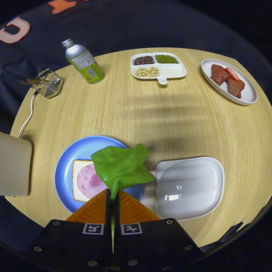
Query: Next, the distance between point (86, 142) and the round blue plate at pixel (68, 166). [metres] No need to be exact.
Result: Around 0.08 metres.
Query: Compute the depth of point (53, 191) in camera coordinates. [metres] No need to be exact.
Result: About 0.25 metres.
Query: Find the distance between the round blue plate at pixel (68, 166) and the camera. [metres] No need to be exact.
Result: The depth is 0.25 metres.
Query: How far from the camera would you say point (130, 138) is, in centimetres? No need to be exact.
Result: Somewhere near 26 centimetres.
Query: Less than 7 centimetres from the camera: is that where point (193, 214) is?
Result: no
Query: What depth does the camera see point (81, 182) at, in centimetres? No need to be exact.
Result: Its depth is about 22 centimetres.
